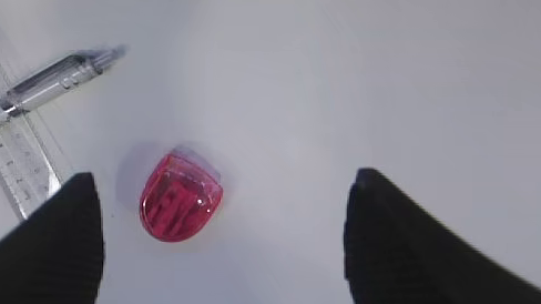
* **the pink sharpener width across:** 3.8 centimeters
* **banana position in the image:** not in the image
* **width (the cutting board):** not in frame
